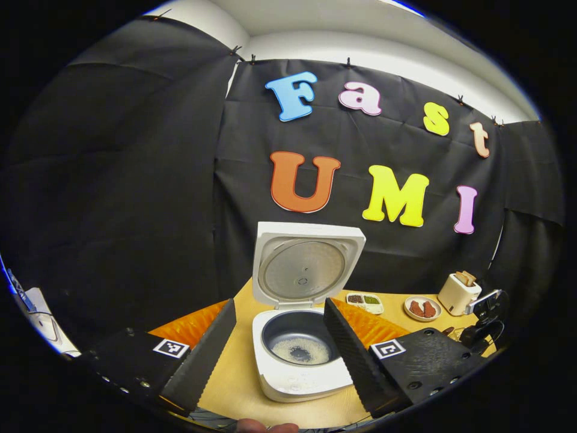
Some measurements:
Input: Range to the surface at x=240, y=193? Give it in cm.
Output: 85.5 cm.
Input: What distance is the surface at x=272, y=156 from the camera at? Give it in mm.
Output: 831 mm.
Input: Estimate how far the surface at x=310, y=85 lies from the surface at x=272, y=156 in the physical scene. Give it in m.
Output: 0.473 m.
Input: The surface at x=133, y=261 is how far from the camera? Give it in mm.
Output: 511 mm.
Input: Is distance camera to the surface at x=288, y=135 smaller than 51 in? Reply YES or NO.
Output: YES.
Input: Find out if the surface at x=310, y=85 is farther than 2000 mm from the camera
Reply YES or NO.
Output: NO.
